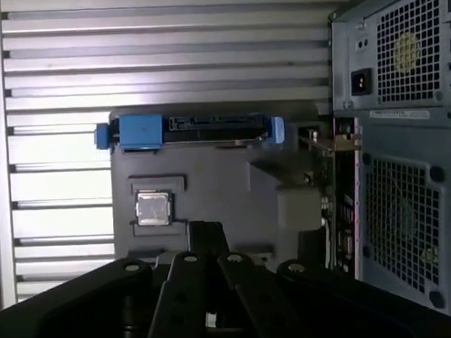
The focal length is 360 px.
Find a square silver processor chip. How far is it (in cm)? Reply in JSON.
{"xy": [153, 204], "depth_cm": 36.2}
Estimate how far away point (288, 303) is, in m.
0.087
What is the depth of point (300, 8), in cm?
37.4
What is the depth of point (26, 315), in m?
0.085
